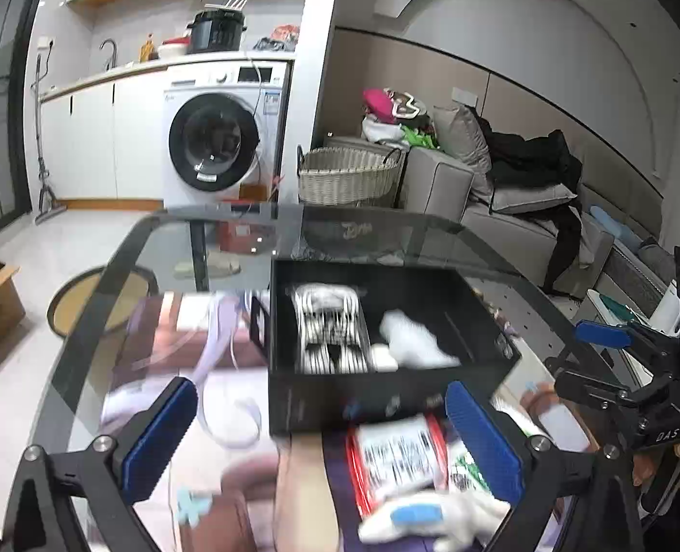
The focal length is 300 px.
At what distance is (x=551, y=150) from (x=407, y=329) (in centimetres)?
175.2

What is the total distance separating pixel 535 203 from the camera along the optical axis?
122.1cm

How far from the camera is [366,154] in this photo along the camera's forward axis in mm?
1410

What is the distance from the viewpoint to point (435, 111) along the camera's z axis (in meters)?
1.452

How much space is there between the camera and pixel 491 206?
4.210ft

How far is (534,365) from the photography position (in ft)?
0.932

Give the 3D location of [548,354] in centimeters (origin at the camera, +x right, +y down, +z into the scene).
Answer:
(27.3, 9.6, 30.6)

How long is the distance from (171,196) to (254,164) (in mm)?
484

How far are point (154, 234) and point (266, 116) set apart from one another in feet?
3.297

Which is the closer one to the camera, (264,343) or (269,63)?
(264,343)

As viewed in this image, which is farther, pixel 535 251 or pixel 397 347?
pixel 535 251

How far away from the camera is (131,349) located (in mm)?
210

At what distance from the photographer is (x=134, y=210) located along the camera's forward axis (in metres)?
1.479

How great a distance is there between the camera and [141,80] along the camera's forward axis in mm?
1049

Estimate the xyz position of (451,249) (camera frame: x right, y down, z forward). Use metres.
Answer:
(0.220, -0.053, 0.557)

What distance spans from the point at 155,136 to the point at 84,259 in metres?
0.740

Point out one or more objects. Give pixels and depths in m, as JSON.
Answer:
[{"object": "black box", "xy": [371, 396], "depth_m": 0.164}]

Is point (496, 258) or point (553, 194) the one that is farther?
point (553, 194)
